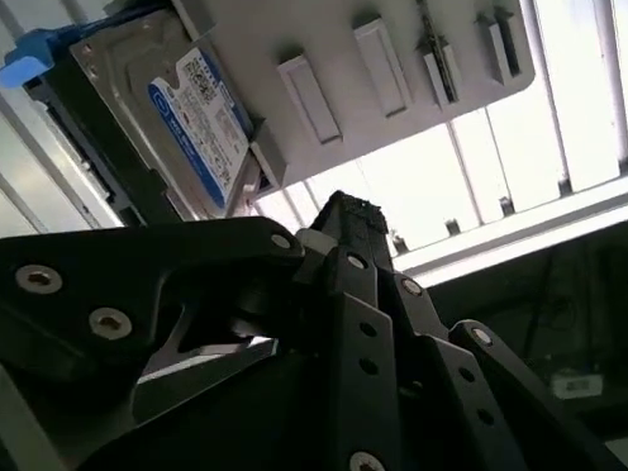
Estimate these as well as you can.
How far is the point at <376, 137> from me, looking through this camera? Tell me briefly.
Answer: Around 32.0cm.
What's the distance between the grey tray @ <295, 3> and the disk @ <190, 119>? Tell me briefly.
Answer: Best guess: 10.7cm.
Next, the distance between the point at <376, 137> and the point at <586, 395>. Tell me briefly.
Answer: Looks like 156.6cm.
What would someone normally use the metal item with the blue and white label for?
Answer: Storing computer data
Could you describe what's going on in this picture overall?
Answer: A black mechanical gripper with visible screws reaches over a bright, ribbed surface. Near it are a grey plastic piece with raised slots and a hard drive with a blue and white label. The area to the lower right is dark.
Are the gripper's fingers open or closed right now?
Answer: The gripper looks closed, with its fingertips together.
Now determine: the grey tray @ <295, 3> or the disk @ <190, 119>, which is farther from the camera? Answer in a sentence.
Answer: That would be the grey tray.
